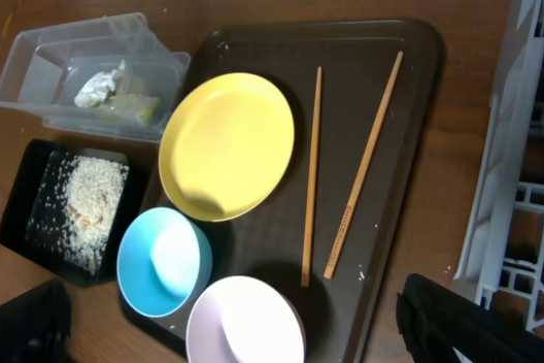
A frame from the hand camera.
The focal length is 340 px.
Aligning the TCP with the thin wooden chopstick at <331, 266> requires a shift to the right.
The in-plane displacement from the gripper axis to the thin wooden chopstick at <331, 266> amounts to 10 centimetres right and 13 centimetres down.
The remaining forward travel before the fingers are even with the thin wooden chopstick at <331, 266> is 19 centimetres.
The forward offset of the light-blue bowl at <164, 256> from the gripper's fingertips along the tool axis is 27 centimetres.
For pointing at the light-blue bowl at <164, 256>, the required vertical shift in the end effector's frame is down.
